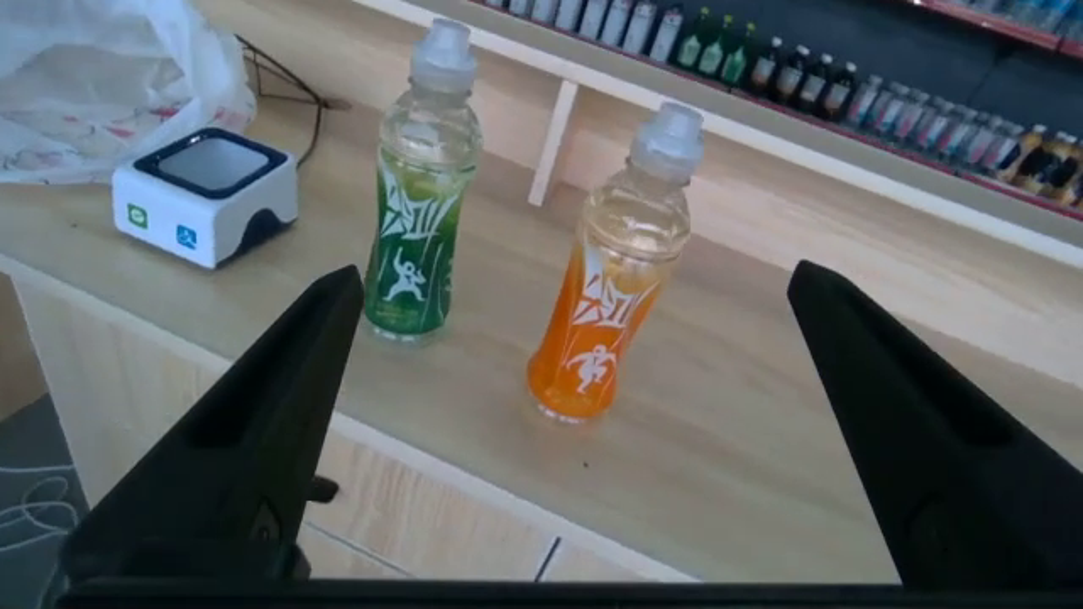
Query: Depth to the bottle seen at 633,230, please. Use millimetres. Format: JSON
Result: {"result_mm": 317}
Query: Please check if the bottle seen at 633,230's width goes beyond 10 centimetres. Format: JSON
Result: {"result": false}
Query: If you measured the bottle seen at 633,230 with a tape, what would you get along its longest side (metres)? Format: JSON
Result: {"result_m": 0.226}
